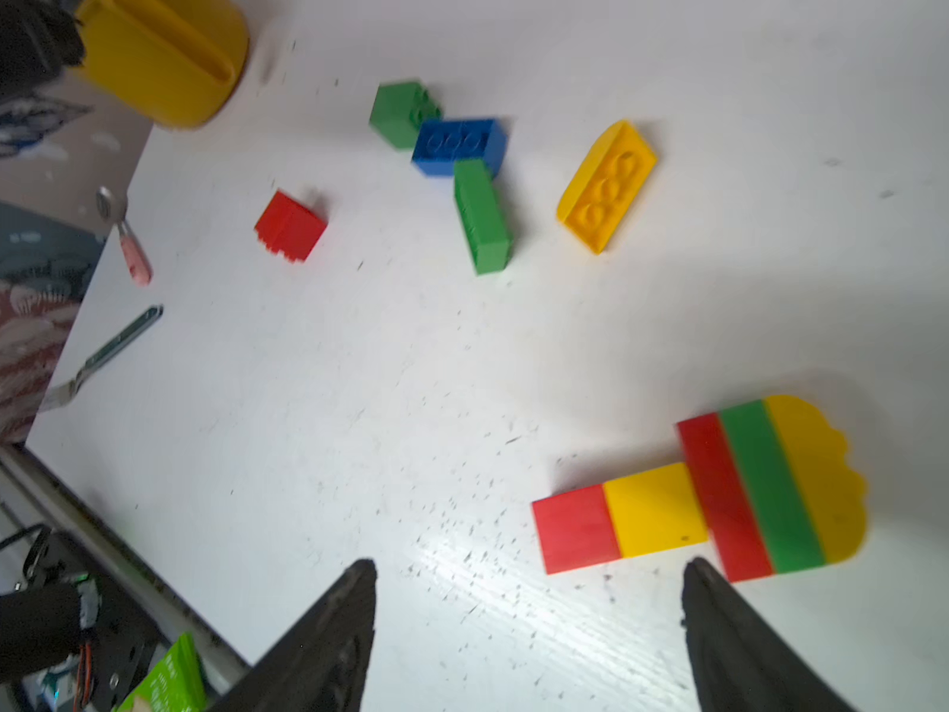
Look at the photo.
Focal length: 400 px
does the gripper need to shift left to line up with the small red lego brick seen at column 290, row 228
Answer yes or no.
yes

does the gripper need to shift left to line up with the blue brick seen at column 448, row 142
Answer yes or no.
yes

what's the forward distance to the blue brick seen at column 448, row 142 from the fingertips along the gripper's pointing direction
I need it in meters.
0.255 meters

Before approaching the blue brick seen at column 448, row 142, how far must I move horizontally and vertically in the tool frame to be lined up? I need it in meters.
0.062 meters left, then 0.085 meters up

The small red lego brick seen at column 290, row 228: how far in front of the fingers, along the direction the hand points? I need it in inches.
10.7 inches

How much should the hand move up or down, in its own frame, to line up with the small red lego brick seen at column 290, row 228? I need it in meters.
0.026 meters up

